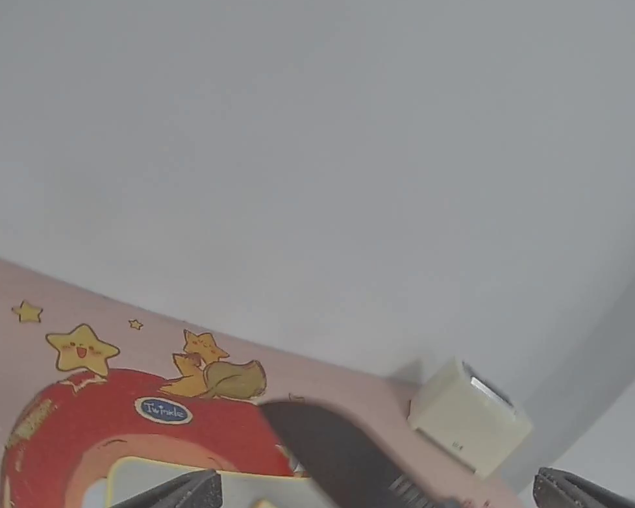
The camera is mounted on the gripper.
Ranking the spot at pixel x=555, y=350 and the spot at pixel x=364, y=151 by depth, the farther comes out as the spot at pixel x=555, y=350.
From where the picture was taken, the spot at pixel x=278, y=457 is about 36.2 centimetres away.
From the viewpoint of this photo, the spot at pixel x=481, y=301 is 72.6 centimetres away.
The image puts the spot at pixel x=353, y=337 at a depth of 63.9 centimetres.
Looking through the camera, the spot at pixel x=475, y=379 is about 60.5 centimetres away.
